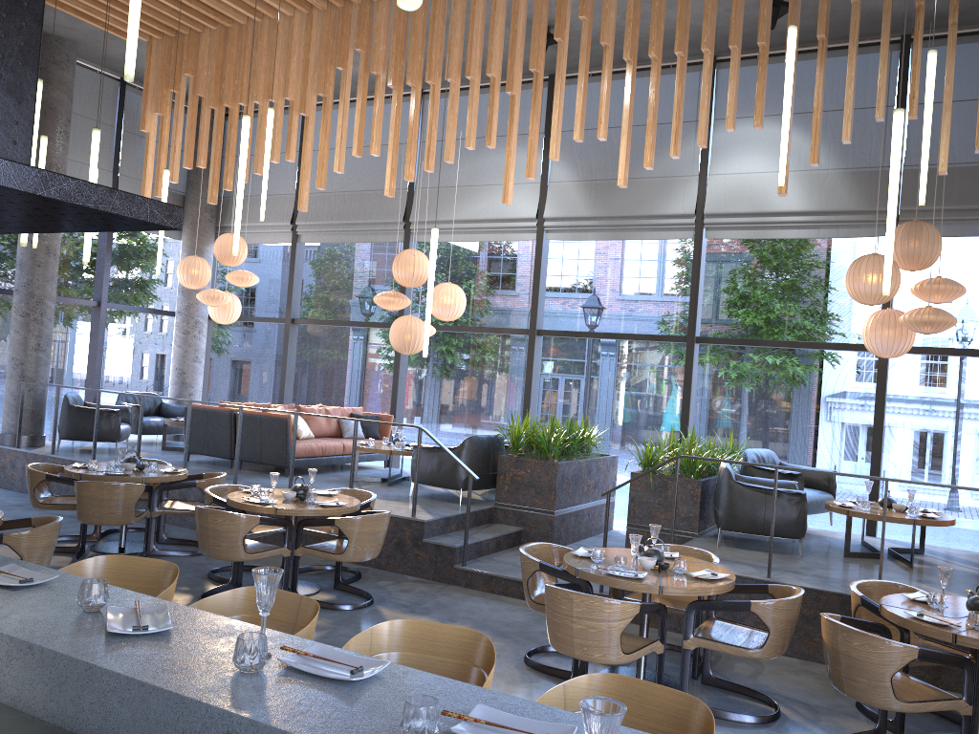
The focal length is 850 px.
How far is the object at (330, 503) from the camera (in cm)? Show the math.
Endpoints: (316, 504), (347, 502)
Physical size ≈ 25.0 cm
Size in the image = √((347 − 316)² + (504 − 502)²) = 31 px
Distance = focal length × physical size / size in the image = 850 × 25.0 / 31 = 685.5 cm
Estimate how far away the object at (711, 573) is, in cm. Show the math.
Endpoints: (688, 574), (729, 574)
Physical size ≈ 25.9 cm
Size in the image = 729 − 688 = 41 px
Distance = focal length × physical size / size in the image = 850 × 25.9 / 41 = 537.0 cm
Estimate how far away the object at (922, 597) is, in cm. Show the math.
Endpoints: (905, 593), (943, 599)
Physical size ≈ 23.0 cm
Size in the image = √((943 − 905)² + (599 − 593)²) = 38 px
Distance = focal length × physical size / size in the image = 850 × 23.0 / 38 = 514.5 cm
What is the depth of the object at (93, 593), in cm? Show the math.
Endpoints: (93, 578), (93, 611)
Physical size ≈ 9.9 cm
Size in the image = 611 − 578 = 33 px
Distance = focal length × physical size / size in the image = 850 × 9.9 / 33 = 255.0 cm
